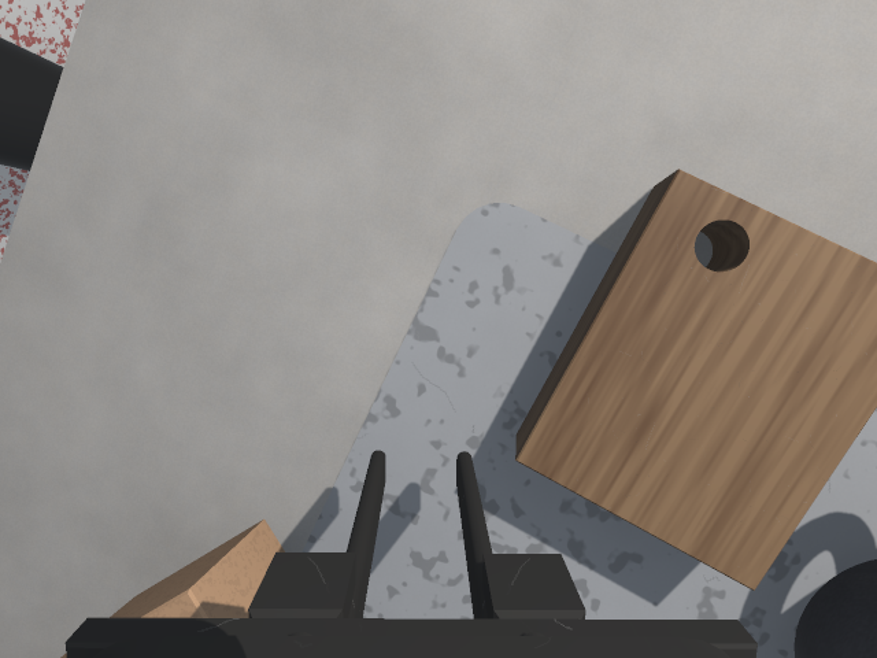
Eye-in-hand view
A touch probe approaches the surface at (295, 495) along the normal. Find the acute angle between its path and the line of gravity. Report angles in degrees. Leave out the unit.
0
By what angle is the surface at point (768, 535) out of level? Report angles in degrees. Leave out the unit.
0
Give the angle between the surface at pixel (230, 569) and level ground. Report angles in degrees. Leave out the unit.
90
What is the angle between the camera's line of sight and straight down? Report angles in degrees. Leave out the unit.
10
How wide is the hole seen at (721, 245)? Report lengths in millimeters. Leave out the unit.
14
